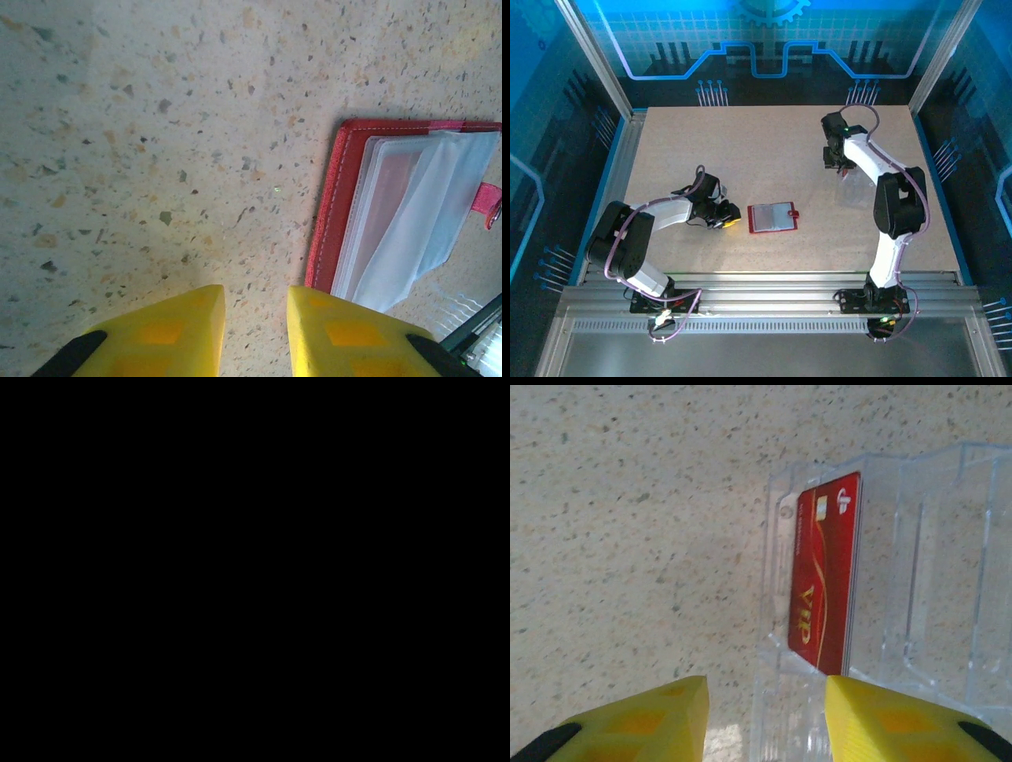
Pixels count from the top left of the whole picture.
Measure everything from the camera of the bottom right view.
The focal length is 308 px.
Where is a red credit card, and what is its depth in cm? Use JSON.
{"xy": [825, 582], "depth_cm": 13.9}
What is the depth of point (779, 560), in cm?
17.4
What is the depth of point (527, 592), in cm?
15.6
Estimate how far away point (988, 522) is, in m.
0.193
